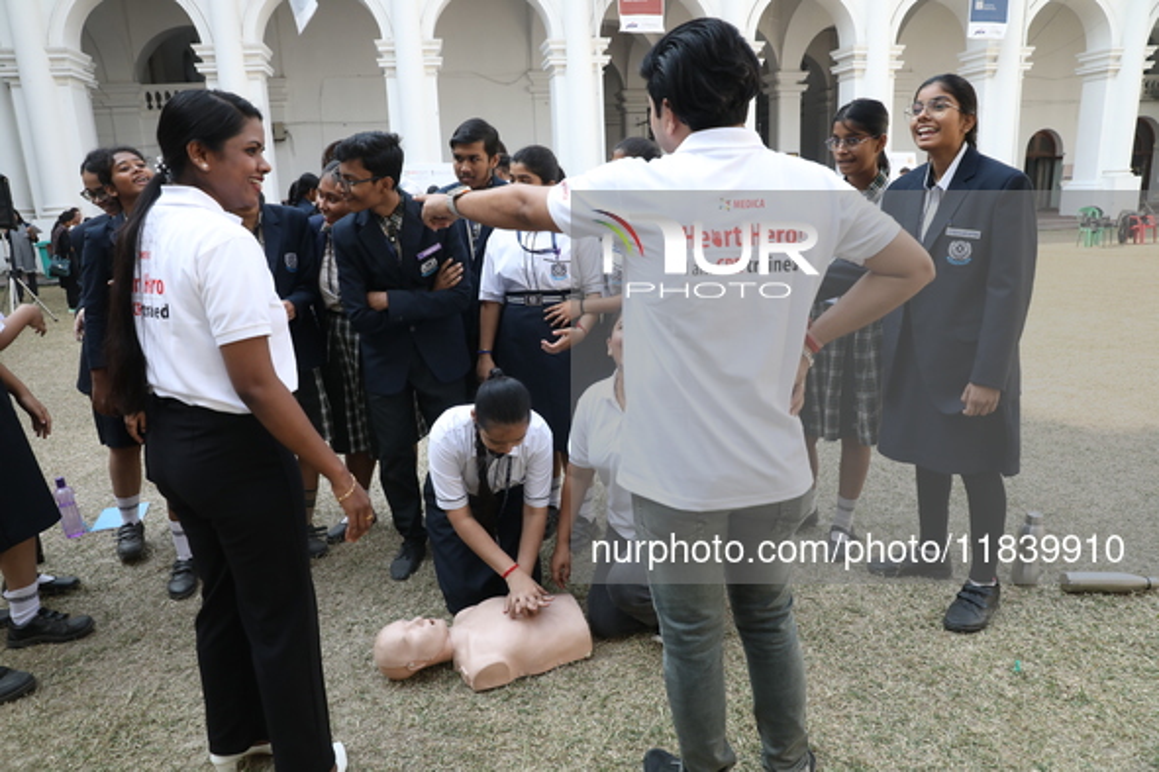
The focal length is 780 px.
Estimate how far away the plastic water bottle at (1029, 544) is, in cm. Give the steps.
Endpoints: (1034, 511), (1024, 586)
Real span ≈ 26.8 cm
Apparent span = √((1034 − 1024)² + (586 − 511)²) = 76 px
Distance from the camera = focal length × real span / apparent span = 780 × 26.8 / 76 = 275.1 cm
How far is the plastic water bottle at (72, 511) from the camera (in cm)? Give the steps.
Endpoints: (56, 477), (77, 538)
Real span ≈ 28.5 cm
Apparent span = √((77 − 56)² + (538 − 477)²) = 65 px
Distance from the camera = focal length × real span / apparent span = 780 × 28.5 / 65 = 342.0 cm
